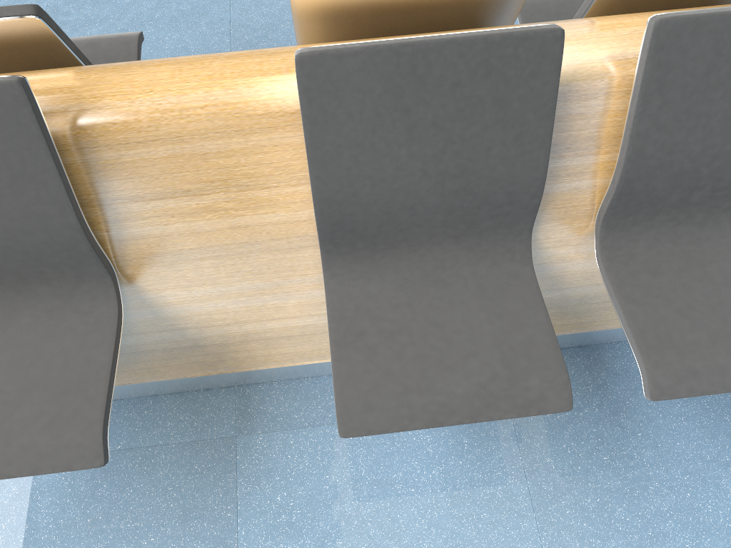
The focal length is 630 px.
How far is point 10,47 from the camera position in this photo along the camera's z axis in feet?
4.23

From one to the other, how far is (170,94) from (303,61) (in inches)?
11.5

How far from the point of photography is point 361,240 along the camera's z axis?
4.66ft

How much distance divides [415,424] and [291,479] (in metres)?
0.49

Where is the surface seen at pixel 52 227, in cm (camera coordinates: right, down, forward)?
(-63, -9, 128)

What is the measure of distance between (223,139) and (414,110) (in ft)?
1.27

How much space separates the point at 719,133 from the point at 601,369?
28.4 inches

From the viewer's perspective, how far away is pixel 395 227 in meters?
1.40

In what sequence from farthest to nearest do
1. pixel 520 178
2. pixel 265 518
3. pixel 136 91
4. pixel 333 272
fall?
pixel 265 518
pixel 333 272
pixel 520 178
pixel 136 91

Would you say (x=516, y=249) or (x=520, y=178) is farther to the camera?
(x=516, y=249)

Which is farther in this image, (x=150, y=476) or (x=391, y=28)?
(x=150, y=476)

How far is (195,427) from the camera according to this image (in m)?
1.70

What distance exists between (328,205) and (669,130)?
0.71 m

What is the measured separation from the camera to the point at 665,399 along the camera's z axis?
4.34 feet

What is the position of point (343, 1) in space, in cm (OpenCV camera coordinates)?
(-4, -54, 126)

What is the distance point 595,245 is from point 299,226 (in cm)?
70

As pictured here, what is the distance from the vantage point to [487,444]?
1663mm

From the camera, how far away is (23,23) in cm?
121

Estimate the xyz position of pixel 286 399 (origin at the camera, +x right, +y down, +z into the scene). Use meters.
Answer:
(-0.22, 0.34, 1.73)

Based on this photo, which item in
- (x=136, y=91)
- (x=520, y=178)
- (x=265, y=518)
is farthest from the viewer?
(x=265, y=518)

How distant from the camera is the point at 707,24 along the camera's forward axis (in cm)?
116

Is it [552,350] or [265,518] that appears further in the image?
[265,518]

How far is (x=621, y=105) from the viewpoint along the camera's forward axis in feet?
4.31
